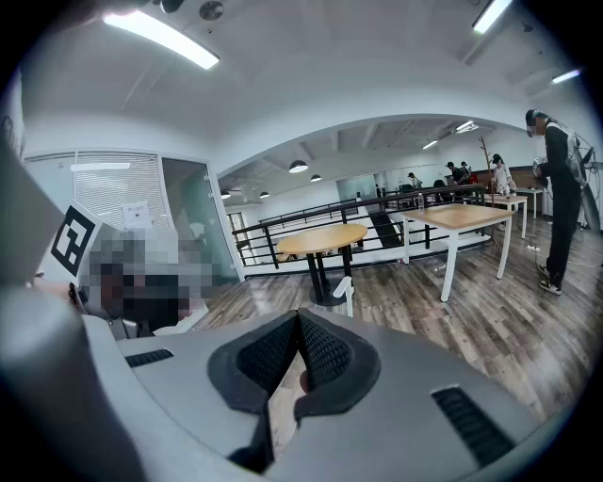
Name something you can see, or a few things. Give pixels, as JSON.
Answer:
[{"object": "dustpan", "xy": [347, 294]}]

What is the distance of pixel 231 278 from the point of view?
2.57 meters

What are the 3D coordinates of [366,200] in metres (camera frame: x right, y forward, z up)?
(0.963, 1.931, 0.531)

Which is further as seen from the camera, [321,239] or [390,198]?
[390,198]

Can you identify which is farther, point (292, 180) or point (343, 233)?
point (292, 180)

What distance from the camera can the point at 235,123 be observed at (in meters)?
2.00

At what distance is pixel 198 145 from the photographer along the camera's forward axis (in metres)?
2.02

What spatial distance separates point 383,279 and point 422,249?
93.6cm

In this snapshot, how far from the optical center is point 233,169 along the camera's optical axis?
2363mm

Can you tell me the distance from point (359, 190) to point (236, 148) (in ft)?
20.64

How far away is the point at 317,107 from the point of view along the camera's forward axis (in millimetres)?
1660

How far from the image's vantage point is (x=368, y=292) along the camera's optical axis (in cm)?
149.2

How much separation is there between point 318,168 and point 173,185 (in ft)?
20.48

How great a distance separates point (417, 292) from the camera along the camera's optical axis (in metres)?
1.21

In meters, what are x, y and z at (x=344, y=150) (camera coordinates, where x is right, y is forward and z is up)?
(2.086, 6.049, 4.186)

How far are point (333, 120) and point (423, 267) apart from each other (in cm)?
240.4

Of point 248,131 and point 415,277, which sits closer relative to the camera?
point 415,277

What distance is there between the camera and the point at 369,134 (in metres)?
4.47
